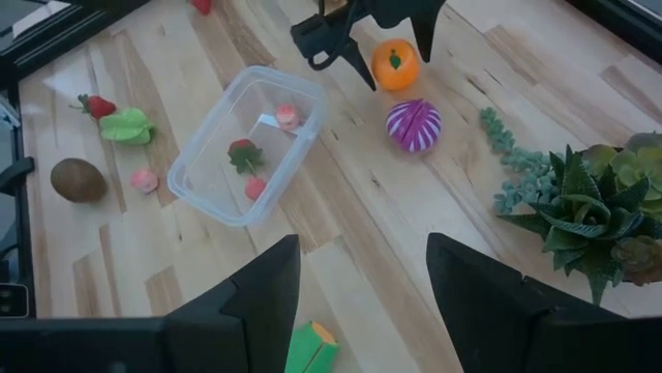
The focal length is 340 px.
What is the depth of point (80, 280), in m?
0.399
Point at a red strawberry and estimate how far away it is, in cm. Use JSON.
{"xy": [99, 108], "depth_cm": 47.7}
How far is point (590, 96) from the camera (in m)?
0.338
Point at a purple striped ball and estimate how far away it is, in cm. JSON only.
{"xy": [412, 119], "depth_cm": 32.6}
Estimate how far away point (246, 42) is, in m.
0.488
